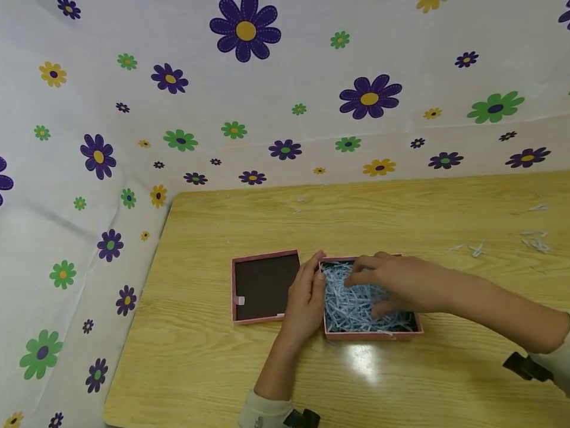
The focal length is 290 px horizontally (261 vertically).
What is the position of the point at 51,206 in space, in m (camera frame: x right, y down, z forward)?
(-0.387, -0.014, 0.454)

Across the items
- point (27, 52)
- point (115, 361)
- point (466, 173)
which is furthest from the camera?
point (466, 173)

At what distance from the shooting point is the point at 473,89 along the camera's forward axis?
19.32 inches

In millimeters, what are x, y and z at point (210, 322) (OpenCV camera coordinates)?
(-158, 252, 603)

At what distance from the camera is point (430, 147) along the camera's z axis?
620mm

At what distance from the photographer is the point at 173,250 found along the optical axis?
71.3 cm

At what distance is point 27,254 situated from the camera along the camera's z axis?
41.6 centimetres

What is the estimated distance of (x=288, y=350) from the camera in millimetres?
453

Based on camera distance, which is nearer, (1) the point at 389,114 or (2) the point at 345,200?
(1) the point at 389,114

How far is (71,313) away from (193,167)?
0.427 meters

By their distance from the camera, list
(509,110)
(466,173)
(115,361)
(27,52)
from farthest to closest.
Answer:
1. (466,173)
2. (115,361)
3. (509,110)
4. (27,52)

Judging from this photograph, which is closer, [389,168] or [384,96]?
[384,96]

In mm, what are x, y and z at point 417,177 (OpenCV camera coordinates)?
(303, -94, 698)

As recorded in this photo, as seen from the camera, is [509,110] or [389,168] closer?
[509,110]

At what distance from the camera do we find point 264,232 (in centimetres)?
70.4

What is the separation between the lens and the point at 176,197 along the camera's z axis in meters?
0.825

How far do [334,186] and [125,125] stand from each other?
1.629 ft

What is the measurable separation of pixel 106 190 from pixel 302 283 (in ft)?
1.447

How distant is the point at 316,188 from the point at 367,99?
28.3cm

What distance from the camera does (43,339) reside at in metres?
0.415

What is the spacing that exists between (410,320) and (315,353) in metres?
0.179

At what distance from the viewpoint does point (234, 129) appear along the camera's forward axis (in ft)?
1.922

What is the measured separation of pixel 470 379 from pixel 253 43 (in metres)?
0.672
